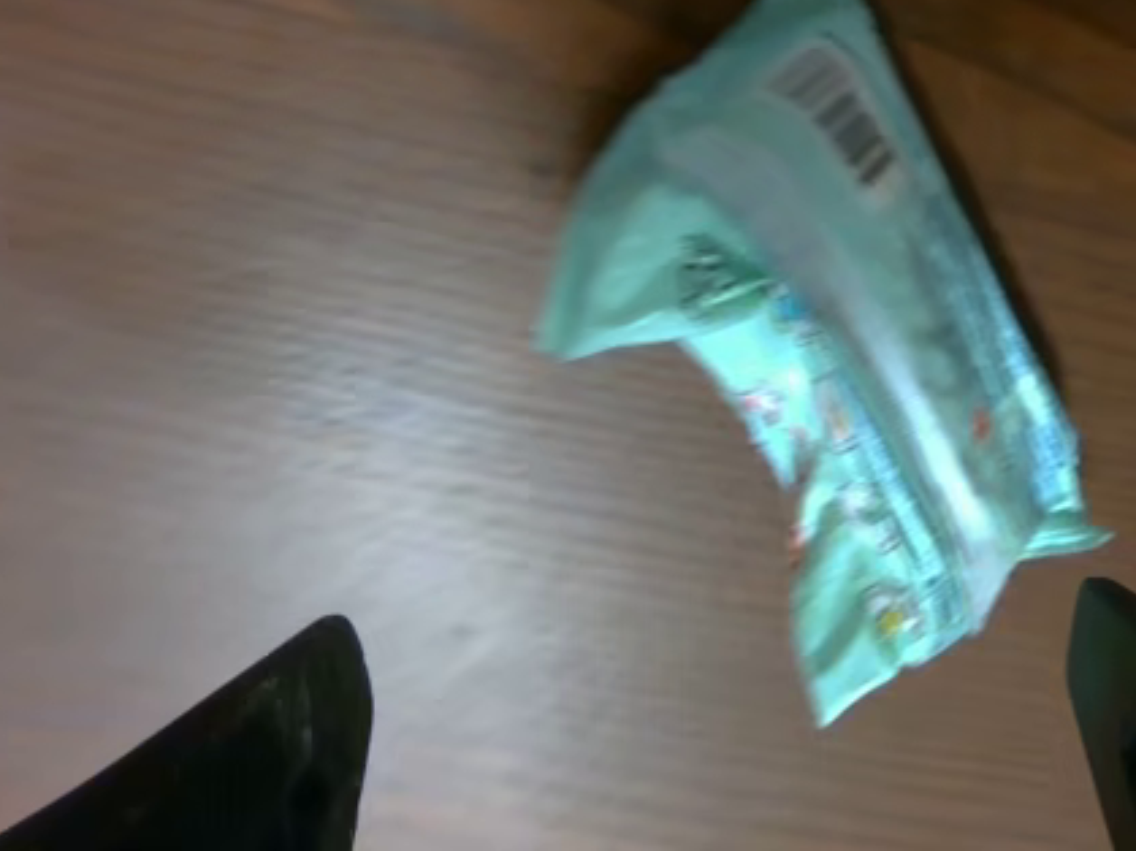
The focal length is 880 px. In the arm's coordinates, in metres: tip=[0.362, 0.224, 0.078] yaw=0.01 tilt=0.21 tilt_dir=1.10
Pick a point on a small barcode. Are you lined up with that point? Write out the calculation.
Small barcode: at (814, 79)
Where the gripper would land: (653, 430)
Error right in the image ≈ 0.026 m
Error up in the image ≈ 0.067 m
Image right, in the arm's axes = (cos(yaw), sin(yaw)) = (cos(0.01), sin(0.01)) = (1.000, 0.010)
Image up, in the arm's axes = (-sin(yaw), cos(yaw)) = (-0.010, 1.000)
Move = error right * image right + error up * image up = 0.026 * (1.000, 0.010) + 0.067 * (-0.010, 1.000) = (0.025, 0.067) m
New position = tip + move = (0.362, 0.224) + (0.025, 0.067) = (0.387, 0.291) m
Distance to move = sqrt(0.025^2 + 0.067^2) = 0.072 m
Lined up (within 0.02 m)? 0.072 >= 0.02, so no
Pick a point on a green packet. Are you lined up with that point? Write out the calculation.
Green packet: at (771, 245)
Where the gripper would land: (653, 430)
Error right in the image ≈ 0.016 m
Error up in the image ≈ 0.042 m
Image right, in the arm's axes = (cos(yaw), sin(yaw)) = (cos(0.01), sin(0.01)) = (1.000, 0.010)
Image up, in the arm's axes = (-sin(yaw), cos(yaw)) = (-0.010, 1.000)
Move = error right * image right + error up * image up = 0.016 * (1.000, 0.010) + 0.042 * (-0.010, 1.000) = (0.016, 0.042) m
New position = tip + move = (0.362, 0.224) + (0.016, 0.042) = (0.378, 0.266) m
Distance to move = sqrt(0.016^2 + 0.042^2) = 0.045 m
Lined up (within 0.02 m)? 0.045 >= 0.02, so no
